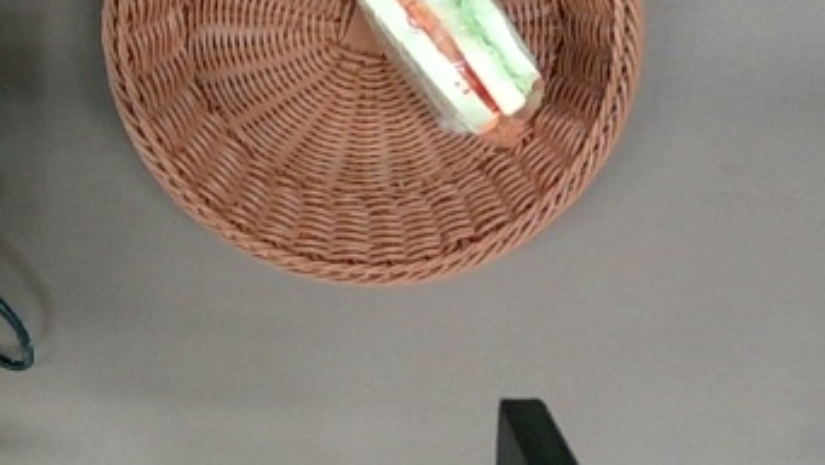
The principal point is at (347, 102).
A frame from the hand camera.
If the gripper's fingertips are the origin and the axes are the camera's (x forward, y left, z up), what are the sandwich's coordinates in cm? 30.1, -5.8, 9.1
